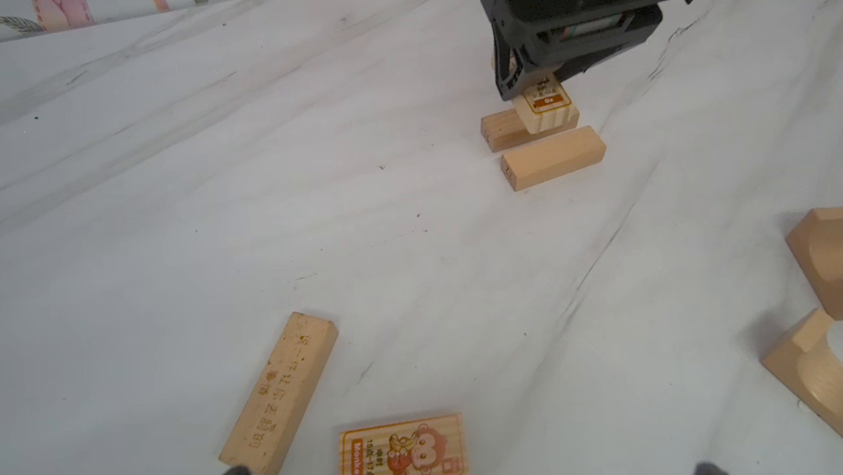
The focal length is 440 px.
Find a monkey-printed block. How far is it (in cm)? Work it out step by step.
Location: (408, 457)
Edges: (340, 469), (465, 448)
Size in pixels = sqrt((465 - 340)**2 + (469 - 448)**2) = 127 px
Physical size ~ 5.9 cm
Distance from the camera = focal length * physical size / size in pixels = 440 * 5.9 / 127 = 20.4 cm
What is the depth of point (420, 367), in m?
0.248
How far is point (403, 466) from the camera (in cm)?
20.6
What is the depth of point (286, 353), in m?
0.236
